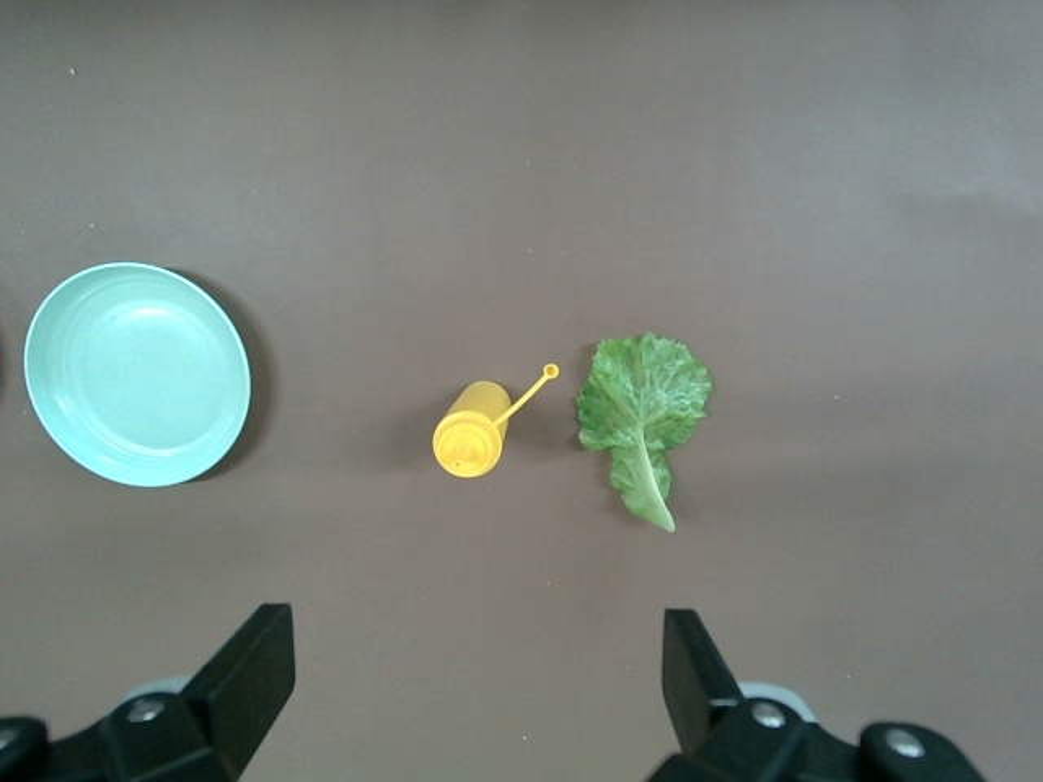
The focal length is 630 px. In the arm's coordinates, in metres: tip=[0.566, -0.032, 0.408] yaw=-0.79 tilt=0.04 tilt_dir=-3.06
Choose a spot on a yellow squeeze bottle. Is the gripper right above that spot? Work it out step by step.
Yellow squeeze bottle: at (473, 430)
Spot straight below the gripper: (521, 392)
Error right in the image ≈ -0.029 m
Error up in the image ≈ -0.004 m
Image right, in the arm's axes = (cos(yaw), sin(yaw)) = (cos(-0.79), sin(-0.79)) = (0.704, -0.710)
Image up, in the arm's axes = (-sin(yaw), cos(yaw)) = (0.710, 0.704)
Move = error right × image right + error up × image up = -0.029 × (0.704, -0.710) + (-0.004) × (0.710, 0.704) = (-0.023, 0.018) m
Goal = tip + move = (0.566, -0.032) + (-0.023, 0.018) = (0.543, -0.014) m
Distance to move = √((-0.023)² + 0.018²) = 0.029 m
Lined up (within 0.02 m)? 0.029 ≥ 0.02, so no
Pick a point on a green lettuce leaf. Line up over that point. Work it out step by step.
Green lettuce leaf: at (646, 390)
Spot straight below the gripper: (521, 392)
Error right in the image ≈ 0.108 m
Error up in the image ≈ 0.004 m
Image right, in the arm's axes = (cos(yaw), sin(yaw)) = (cos(-0.79), sin(-0.79)) = (0.704, -0.710)
Image up, in the arm's axes = (-sin(yaw), cos(yaw)) = (0.710, 0.704)
Move = error right × image right + error up × image up = 0.108 × (0.704, -0.710) + 0.004 × (0.710, 0.704) = (0.079, -0.074) m
Goal = tip + move = (0.566, -0.032) + (0.079, -0.074) = (0.645, -0.106) m
Distance to move = √(0.079² + (-0.074)²) = 0.108 m
Lined up before the move (within 0.02 m)? 0.108 ≥ 0.02, so no
